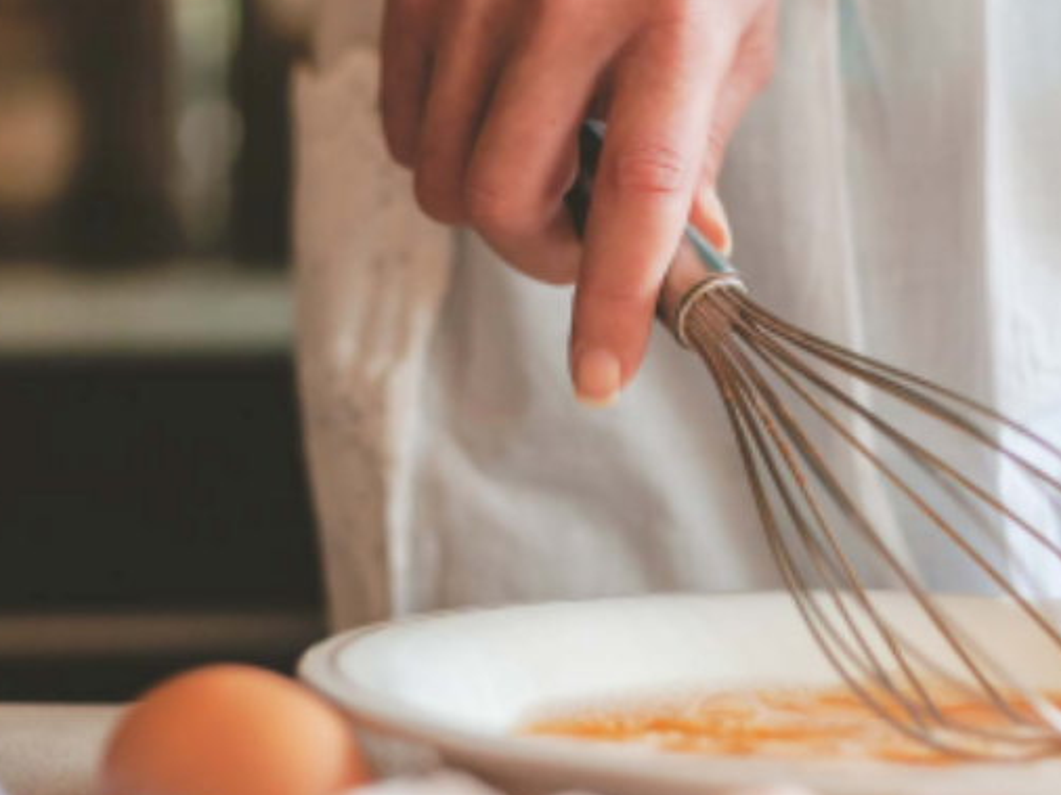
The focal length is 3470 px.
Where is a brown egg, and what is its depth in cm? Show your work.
Pixel: (235, 749)
Edges: (110, 739), (367, 768)
Span in pixels = sqrt((367 - 110)^2 + (768 - 739)^2) = 259 px
Physical span: about 4.8 cm
Depth = focal length * physical span / span in pixels = 3470 * 4.8 / 259 = 64.3 cm
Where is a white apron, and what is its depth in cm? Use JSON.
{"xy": [1003, 147], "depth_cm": 105.1}
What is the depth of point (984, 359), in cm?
103.8
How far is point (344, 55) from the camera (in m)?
1.106
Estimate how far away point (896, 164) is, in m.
1.058
